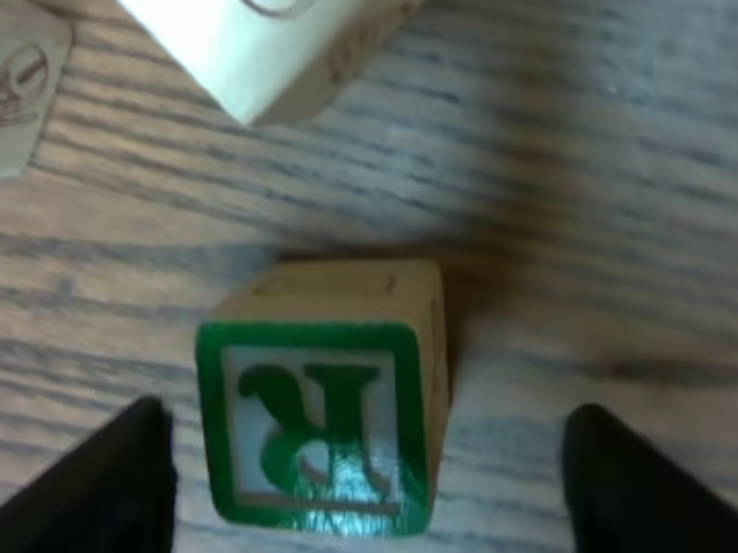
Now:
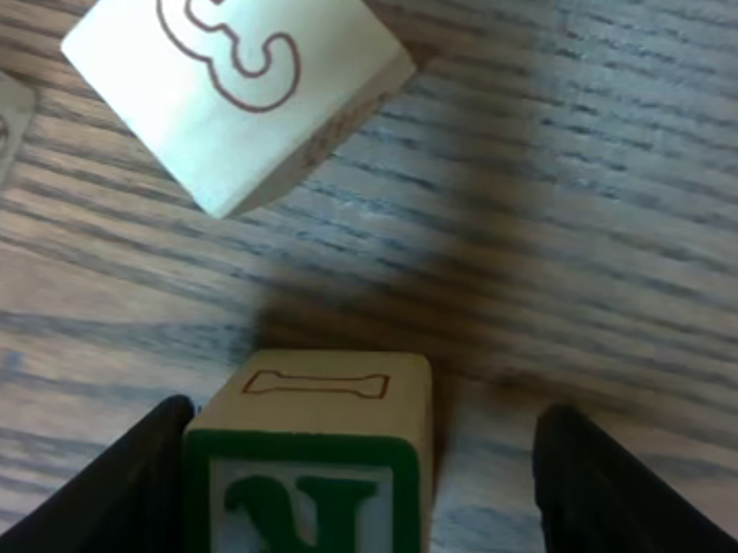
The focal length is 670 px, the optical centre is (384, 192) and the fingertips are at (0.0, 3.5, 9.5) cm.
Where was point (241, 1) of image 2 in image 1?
out of view
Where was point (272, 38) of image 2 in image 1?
out of view
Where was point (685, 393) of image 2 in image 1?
[720, 301]
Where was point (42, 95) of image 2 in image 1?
[77, 28]
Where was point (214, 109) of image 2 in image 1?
[238, 18]
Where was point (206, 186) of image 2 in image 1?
[232, 94]
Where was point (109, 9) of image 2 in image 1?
out of view
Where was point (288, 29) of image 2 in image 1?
out of view
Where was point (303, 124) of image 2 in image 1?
[323, 28]
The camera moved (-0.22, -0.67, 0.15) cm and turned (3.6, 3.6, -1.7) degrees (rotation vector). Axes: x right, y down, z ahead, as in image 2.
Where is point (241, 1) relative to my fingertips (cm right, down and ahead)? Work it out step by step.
Match in image 1: out of view, so can't triangulate
Depth by eye ≈ 7.6 cm
Right of the camera = (x − centre x) × depth ÷ focal length = (241 − 384) × 7.6 ÷ 670 = -1.6 cm
Down from the camera = (y − centre y) × depth ÷ focal length = (1 − 192) × 7.6 ÷ 670 = -2.2 cm
From the fingertips = (right, down, depth) − fingertips = (-1.6, -2.2, 7.6) − (0.0, 3.5, 9.5) = (-1.6, -5.7, -1.9) cm
If I closed now, would that point be between the fingertips? no
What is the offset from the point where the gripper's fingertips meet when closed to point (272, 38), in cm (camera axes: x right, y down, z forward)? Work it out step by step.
Match in image 1: out of view, so can't triangulate
Depth by eye ≈ 7.6 cm
Right of the camera = (x − centre x) × depth ÷ focal length = (272 − 384) × 7.6 ÷ 670 = -1.3 cm
Down from the camera = (y − centre y) × depth ÷ focal length = (38 − 192) × 7.6 ÷ 670 = -1.7 cm
From the fingertips = (right, down, depth) − fingertips = (-1.3, -1.7, 7.6) − (0.0, 3.5, 9.5) = (-1.3, -5.2, -1.9) cm
If I closed now, would that point be between the fingertips? no
